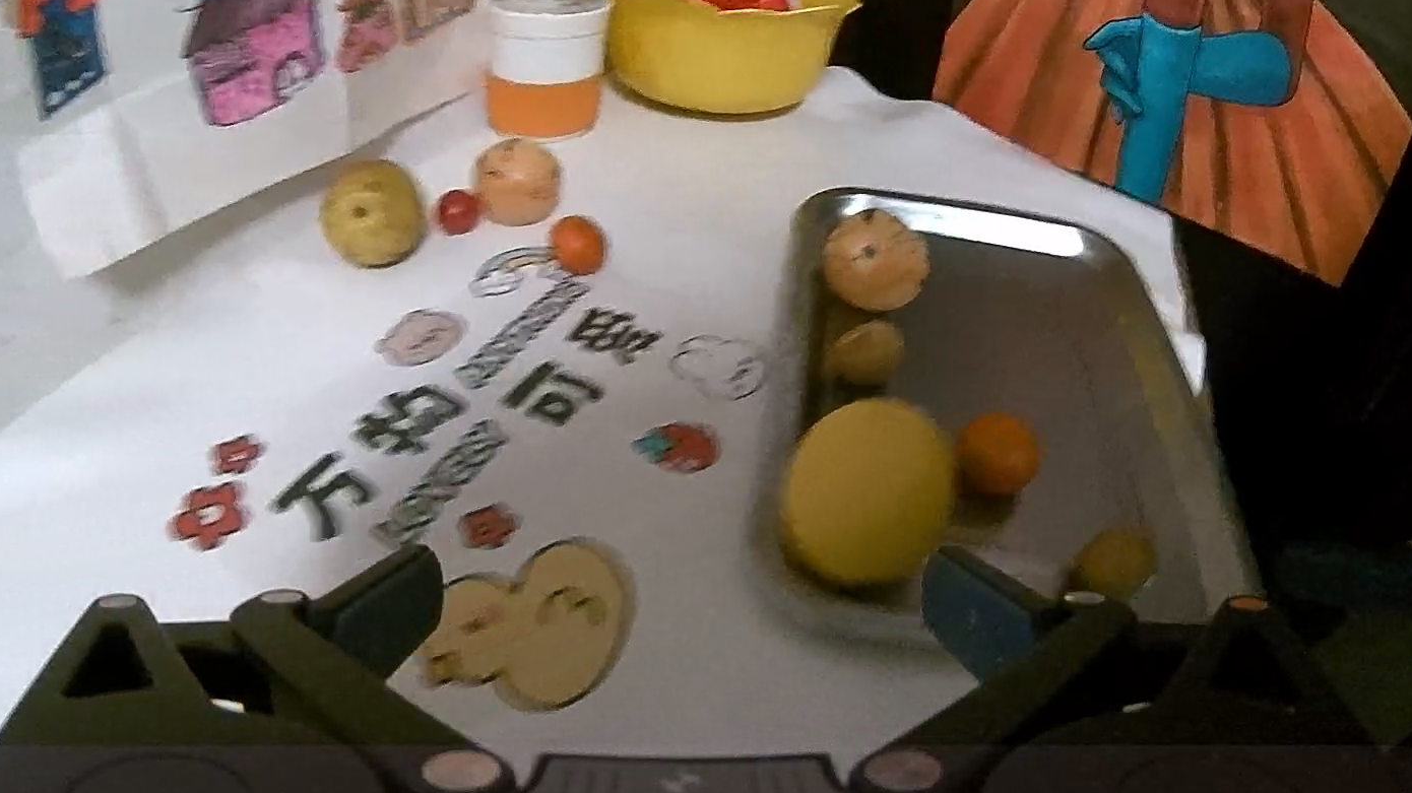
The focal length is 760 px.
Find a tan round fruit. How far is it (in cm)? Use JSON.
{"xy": [876, 260], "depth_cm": 34.5}
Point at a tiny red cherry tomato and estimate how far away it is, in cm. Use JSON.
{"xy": [456, 211], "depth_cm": 38.1}
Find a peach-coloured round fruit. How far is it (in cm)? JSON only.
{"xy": [520, 184], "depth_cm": 37.9}
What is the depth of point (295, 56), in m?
0.33
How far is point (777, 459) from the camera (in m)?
0.27
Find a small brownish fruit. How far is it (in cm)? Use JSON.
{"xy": [865, 351], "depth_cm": 31.1}
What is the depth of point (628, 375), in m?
0.32
